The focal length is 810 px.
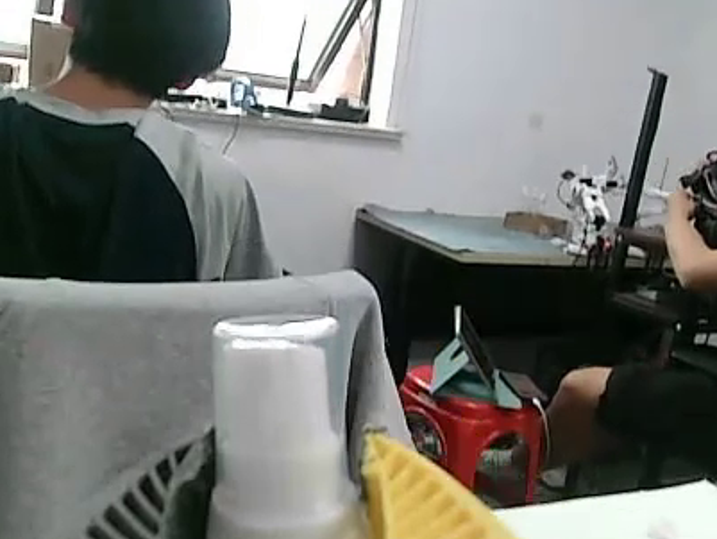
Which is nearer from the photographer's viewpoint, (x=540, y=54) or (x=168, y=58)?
(x=168, y=58)

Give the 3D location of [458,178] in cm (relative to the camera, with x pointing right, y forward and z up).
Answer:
(31.2, 255.5, 28.5)

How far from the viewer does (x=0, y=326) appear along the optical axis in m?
0.481

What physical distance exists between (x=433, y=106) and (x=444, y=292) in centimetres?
60.8

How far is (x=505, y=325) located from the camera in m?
2.258

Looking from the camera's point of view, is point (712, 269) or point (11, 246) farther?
point (712, 269)

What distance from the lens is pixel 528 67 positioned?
2.557 m

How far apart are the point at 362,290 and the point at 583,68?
2227 millimetres

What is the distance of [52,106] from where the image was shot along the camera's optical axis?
85.1 cm

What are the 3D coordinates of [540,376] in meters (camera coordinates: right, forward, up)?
(0.475, 2.141, -0.281)

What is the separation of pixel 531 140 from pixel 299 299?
2.164 meters

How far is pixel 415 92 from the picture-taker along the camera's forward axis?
7.930 feet

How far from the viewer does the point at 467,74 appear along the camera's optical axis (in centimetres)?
247.3

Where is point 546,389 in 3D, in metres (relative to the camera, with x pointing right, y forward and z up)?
(0.476, 2.084, -0.305)

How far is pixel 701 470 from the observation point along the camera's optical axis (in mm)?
1686

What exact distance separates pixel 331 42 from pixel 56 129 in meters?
1.624

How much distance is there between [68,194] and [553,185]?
6.934ft

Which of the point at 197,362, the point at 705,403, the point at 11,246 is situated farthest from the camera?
the point at 705,403

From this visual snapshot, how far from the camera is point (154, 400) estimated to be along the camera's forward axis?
540 millimetres

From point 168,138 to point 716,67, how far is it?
2458 millimetres

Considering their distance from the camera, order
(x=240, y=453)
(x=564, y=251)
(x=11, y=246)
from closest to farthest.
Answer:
(x=240, y=453)
(x=11, y=246)
(x=564, y=251)

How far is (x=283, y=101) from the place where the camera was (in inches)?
91.75

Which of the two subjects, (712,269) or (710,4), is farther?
(710,4)
